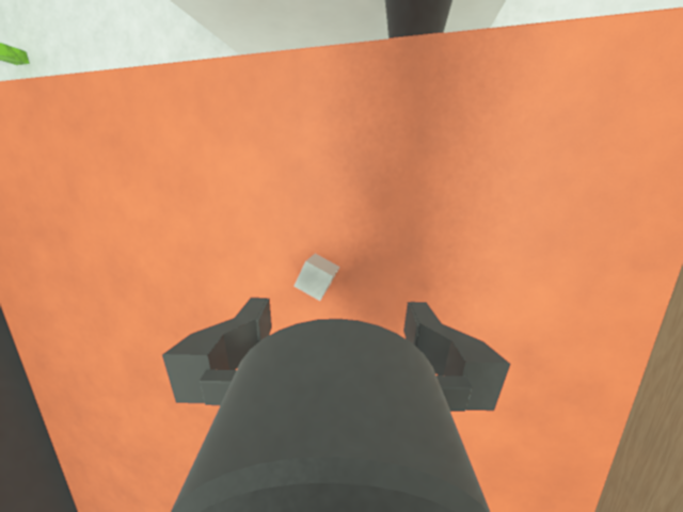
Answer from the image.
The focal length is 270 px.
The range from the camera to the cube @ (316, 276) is 9.5 inches.
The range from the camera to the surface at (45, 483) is 18.7 inches.
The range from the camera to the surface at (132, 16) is 41.7 inches.
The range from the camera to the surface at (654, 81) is 7.1 inches.
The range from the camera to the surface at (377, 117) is 8.8 inches.
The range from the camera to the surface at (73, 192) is 12.2 inches.
